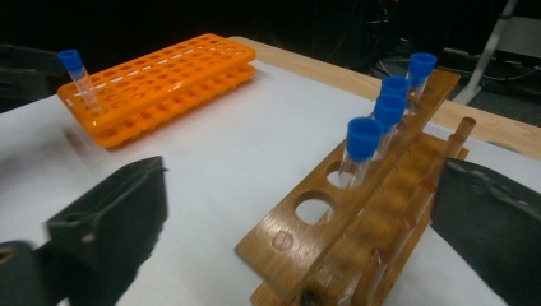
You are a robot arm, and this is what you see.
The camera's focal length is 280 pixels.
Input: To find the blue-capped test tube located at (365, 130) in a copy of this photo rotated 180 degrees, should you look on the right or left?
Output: left
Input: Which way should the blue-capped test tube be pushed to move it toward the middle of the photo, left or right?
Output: left
